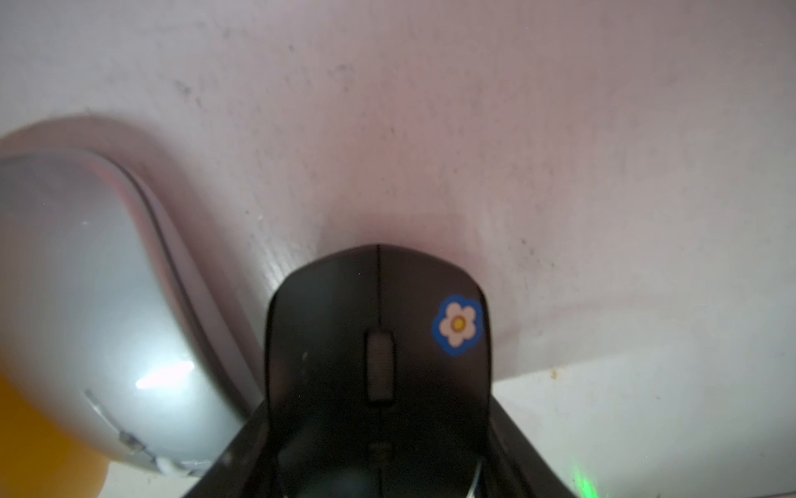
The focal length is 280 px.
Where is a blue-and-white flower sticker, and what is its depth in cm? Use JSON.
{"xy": [460, 318], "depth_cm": 6.8}
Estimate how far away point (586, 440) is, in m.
0.121
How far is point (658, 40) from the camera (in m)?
0.062
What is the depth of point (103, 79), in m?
0.062
